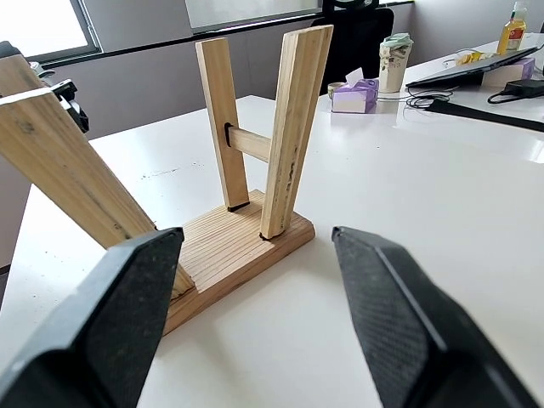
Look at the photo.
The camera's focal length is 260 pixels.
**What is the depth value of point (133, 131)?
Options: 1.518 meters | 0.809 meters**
0.809 meters

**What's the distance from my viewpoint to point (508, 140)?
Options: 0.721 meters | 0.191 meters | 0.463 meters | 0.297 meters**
0.463 meters

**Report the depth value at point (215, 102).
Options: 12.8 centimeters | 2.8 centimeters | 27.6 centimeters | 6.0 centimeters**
27.6 centimeters

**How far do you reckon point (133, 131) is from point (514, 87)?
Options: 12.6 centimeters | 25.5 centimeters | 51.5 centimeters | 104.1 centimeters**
104.1 centimeters

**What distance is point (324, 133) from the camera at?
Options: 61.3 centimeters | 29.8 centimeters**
61.3 centimeters

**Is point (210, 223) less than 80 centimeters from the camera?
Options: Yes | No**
Yes

